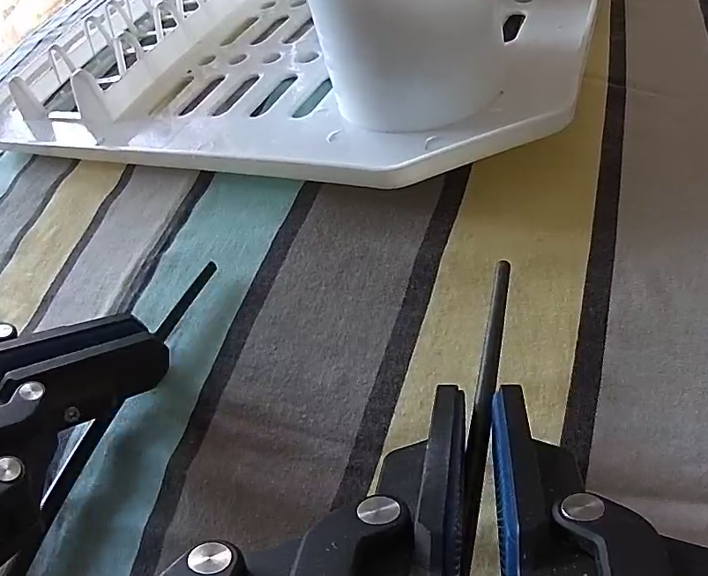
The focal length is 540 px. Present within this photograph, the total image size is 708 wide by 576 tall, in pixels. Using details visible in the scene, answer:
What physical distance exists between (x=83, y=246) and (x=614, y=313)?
0.677 feet

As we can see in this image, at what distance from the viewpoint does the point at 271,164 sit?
0.608 feet

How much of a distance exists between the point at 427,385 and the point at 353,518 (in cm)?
6.6

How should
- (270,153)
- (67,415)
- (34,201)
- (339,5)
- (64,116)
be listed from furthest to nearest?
1. (64,116)
2. (34,201)
3. (270,153)
4. (339,5)
5. (67,415)

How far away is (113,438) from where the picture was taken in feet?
0.509

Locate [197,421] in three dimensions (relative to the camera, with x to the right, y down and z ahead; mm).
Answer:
(-47, 38, 152)

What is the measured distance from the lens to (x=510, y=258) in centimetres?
15.7

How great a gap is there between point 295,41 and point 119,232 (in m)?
0.133

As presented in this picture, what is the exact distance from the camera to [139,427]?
0.509 ft

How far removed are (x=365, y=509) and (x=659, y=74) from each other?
210 mm

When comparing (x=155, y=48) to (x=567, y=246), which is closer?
(x=567, y=246)

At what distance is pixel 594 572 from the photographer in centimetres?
6.5

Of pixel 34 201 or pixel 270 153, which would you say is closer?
pixel 270 153

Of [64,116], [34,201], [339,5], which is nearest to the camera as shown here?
[339,5]

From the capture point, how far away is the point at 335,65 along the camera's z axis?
0.177 m

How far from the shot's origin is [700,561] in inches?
2.36

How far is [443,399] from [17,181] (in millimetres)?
283

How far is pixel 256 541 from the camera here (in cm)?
12.8

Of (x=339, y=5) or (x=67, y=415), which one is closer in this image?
(x=67, y=415)

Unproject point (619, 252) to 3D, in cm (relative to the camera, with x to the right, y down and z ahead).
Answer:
(7.9, -1.0, 14.8)

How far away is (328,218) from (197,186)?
2.58 inches

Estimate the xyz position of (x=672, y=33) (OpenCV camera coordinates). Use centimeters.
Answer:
(14.8, -12.5, 20.8)

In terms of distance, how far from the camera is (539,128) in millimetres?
161
